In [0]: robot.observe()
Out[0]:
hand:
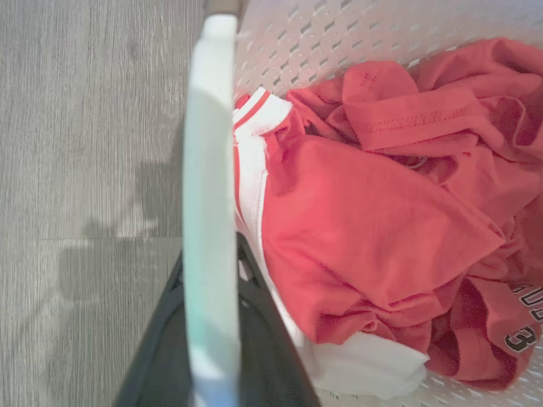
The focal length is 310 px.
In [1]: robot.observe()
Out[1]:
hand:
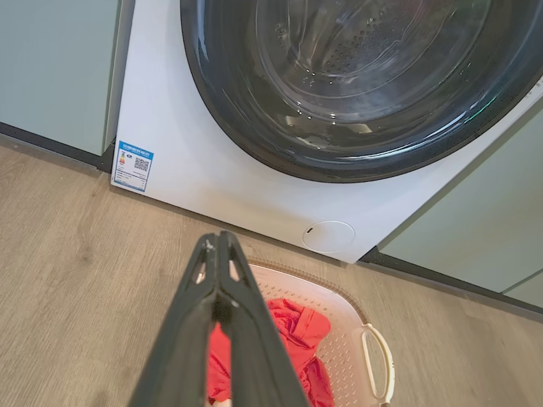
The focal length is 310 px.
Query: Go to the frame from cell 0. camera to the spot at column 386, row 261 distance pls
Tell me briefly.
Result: Its depth is about 17.8 cm.
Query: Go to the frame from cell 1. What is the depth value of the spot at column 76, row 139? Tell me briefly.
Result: 56.4 cm from the camera.
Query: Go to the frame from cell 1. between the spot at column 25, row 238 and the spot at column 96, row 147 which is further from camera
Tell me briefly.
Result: The spot at column 96, row 147 is the farther one.
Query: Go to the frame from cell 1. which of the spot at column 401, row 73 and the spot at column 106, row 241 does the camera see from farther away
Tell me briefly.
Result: That's the spot at column 106, row 241.
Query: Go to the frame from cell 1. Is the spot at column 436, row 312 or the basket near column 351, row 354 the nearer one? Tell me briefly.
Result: The basket near column 351, row 354, I think.
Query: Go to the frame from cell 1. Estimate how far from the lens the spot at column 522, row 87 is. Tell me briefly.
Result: Estimated at 45.8 cm.
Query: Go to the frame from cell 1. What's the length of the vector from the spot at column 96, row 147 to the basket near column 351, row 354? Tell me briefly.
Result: 59.0 cm or so.
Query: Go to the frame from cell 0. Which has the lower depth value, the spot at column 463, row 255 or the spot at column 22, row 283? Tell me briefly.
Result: Pretty sure it's the spot at column 463, row 255.
